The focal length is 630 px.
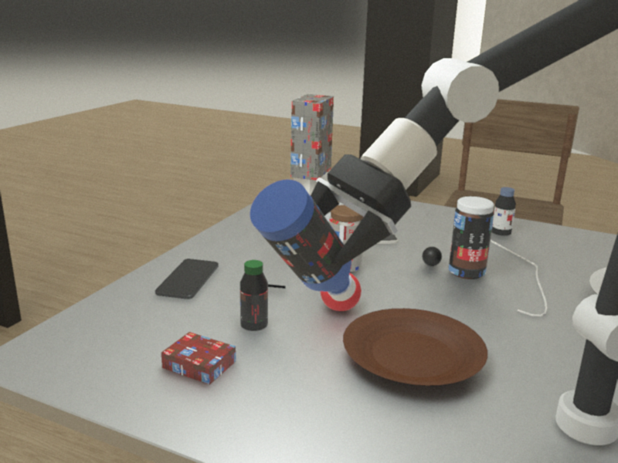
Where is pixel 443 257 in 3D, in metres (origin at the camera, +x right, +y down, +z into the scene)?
(0.279, 0.054, 1.313)

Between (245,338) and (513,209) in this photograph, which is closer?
(245,338)

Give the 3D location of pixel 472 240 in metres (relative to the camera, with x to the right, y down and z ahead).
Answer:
(0.307, 0.017, 1.182)

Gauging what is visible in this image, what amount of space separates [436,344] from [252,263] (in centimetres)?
31.6

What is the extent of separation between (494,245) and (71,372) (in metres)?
0.90

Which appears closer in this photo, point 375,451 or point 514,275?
point 375,451

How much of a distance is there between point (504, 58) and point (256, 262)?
1.690 ft

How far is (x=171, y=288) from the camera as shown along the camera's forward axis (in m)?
1.13

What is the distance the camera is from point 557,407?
0.85m

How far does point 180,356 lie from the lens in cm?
89.6

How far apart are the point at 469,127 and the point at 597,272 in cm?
143.8

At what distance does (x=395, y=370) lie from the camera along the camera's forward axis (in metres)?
0.92

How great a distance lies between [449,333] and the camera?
3.295 ft

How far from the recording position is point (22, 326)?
2433 millimetres

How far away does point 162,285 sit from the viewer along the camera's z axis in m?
1.14

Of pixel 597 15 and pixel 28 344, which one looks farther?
pixel 28 344

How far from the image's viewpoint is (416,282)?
1.20 meters
